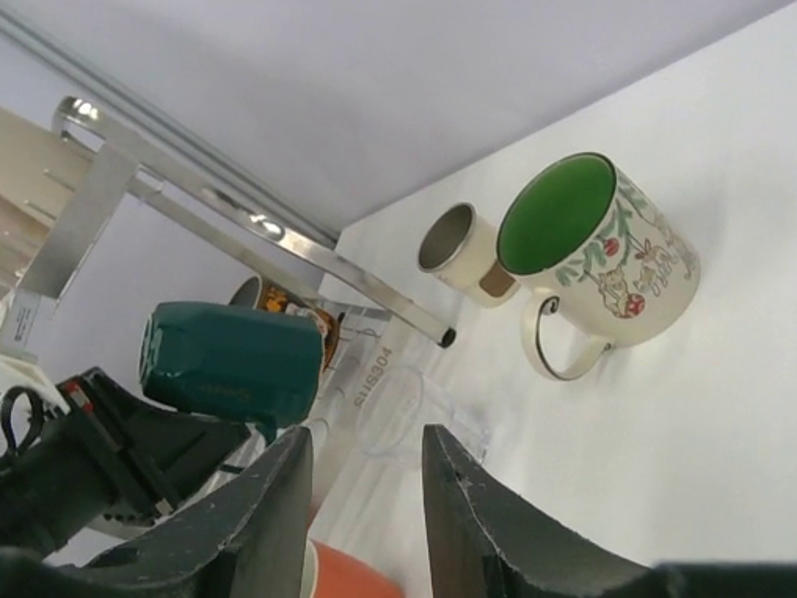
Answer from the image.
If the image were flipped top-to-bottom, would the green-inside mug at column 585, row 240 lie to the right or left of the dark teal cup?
Right.

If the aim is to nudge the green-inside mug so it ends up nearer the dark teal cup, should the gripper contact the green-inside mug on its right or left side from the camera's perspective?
Right.

